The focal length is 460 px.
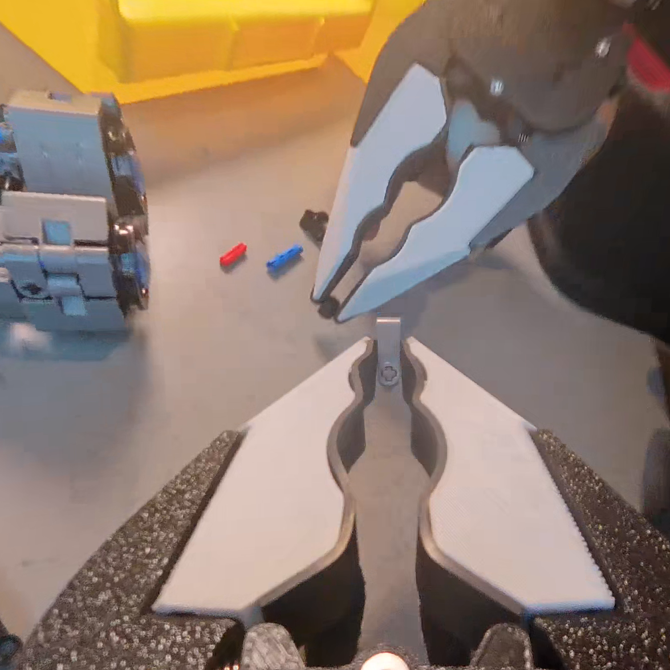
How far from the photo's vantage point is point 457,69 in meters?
0.196

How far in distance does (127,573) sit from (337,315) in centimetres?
14.8

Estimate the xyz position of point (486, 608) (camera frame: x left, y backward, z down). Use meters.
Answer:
(-0.022, -0.060, 0.040)

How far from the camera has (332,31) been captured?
31.5 cm

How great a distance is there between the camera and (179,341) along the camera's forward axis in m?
0.189

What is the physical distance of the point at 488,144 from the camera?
0.210 meters

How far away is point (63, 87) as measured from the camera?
250 mm

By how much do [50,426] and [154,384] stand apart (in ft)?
0.108

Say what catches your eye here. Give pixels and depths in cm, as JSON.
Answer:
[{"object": "small black round pin", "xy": [326, 311], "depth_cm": 20.9}, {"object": "slim grey beam", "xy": [388, 335], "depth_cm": 13.9}]

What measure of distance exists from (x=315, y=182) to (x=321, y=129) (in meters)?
0.058

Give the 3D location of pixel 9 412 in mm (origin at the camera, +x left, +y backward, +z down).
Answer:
(96, -153, 25)

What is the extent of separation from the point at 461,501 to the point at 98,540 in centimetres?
11.4

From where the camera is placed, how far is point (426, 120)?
0.194 meters

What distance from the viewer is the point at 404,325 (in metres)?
0.242

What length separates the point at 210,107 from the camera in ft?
0.948
